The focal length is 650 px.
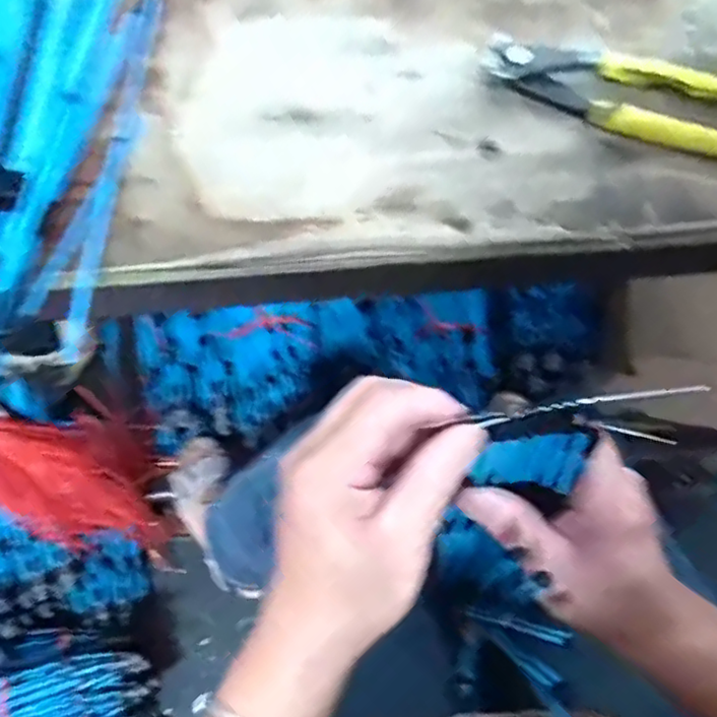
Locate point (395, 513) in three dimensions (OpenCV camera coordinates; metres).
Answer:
(0.013, 0.057, 0.236)

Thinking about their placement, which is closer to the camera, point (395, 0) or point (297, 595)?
point (297, 595)

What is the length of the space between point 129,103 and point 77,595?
2.524 feet

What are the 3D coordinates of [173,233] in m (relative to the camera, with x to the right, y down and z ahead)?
(-0.094, -0.062, 0.332)

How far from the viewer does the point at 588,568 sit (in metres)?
0.277

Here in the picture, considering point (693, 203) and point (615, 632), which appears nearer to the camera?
point (615, 632)

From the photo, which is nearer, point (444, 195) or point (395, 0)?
point (444, 195)

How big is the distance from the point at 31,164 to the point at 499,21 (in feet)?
0.907

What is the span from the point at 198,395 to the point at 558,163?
1.975ft

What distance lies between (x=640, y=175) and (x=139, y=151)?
0.891ft

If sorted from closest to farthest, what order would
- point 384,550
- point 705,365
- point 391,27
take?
1. point 384,550
2. point 391,27
3. point 705,365

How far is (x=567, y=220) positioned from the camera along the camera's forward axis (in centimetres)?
36.0

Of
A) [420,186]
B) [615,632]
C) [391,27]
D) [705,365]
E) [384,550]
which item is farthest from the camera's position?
[705,365]

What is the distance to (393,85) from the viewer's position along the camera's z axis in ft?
1.265

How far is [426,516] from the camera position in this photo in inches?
9.38

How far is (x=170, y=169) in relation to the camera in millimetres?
357

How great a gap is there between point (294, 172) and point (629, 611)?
27.4 cm

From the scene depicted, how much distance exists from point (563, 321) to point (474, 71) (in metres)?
0.548

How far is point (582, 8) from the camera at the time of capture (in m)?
0.417

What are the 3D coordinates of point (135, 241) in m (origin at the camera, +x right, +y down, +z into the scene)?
(-0.113, -0.058, 0.331)

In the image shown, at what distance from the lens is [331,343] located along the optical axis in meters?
0.896

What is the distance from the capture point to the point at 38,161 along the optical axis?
0.314m

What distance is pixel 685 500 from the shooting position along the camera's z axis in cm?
109.0
